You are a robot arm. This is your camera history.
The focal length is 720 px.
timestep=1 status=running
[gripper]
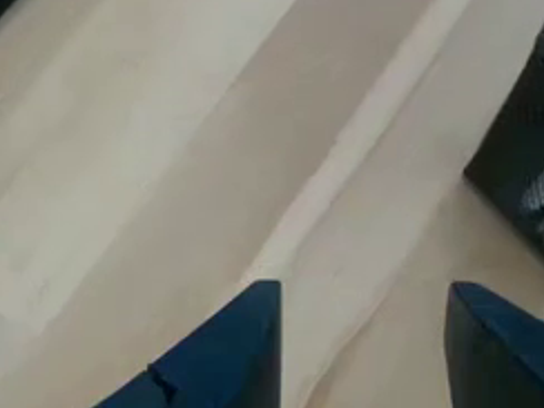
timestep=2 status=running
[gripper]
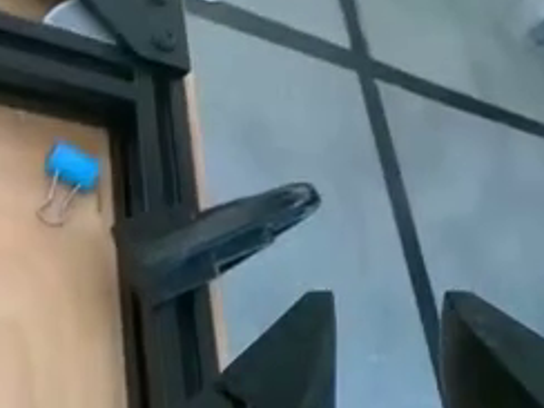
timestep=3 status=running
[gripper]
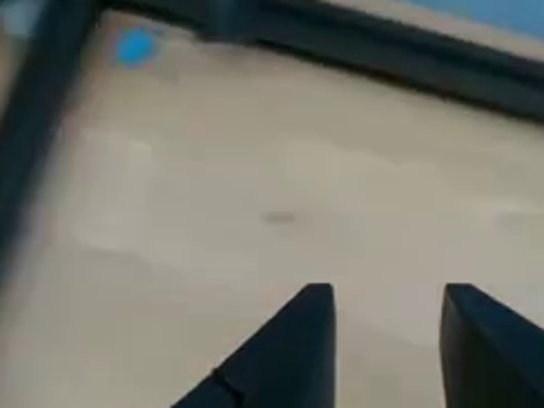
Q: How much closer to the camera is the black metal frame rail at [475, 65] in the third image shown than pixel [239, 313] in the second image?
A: 106.0 centimetres
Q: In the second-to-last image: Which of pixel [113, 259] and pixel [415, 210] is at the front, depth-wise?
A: Pixel [113, 259]
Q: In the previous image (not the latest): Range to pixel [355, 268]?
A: 160.7 centimetres
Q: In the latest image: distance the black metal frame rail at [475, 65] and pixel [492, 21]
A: 99.7 centimetres
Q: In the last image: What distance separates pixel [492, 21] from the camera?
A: 120.8 centimetres
